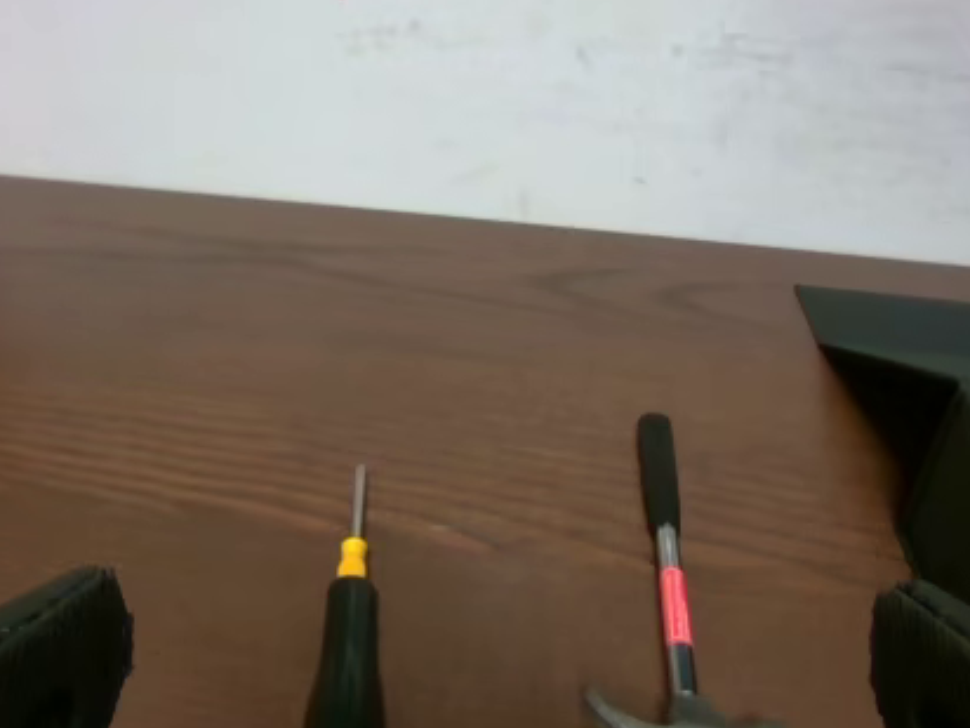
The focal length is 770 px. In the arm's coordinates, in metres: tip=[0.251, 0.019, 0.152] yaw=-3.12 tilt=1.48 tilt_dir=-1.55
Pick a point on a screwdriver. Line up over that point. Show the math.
Screwdriver: pixel (344, 712)
Where the gripper would land: below the picture
Offset right in the picture ≈ -0.042 m
Offset up in the picture ≈ 0.082 m
Picture right, in the arm's axes = (cos(yaw), sin(yaw)) = (cos(-3.12), sin(-3.12)) = (-1.000, -0.022)
Picture up, in the arm's axes = (-sin(yaw), cos(yaw)) = (0.022, -1.000)
Move = offset right · picture right + offset up · picture up = -0.042 · (-1.000, -0.022) + 0.082 · (0.022, -1.000) = (0.044, -0.081) m
New position = tip + move = (0.251, 0.019) + (0.044, -0.081) = (0.295, -0.062) m
Distance to move = √(0.044² + (-0.081)²) = 0.092 m
Lined up already (within 0.02 m)? 0.092 ≥ 0.02, so no
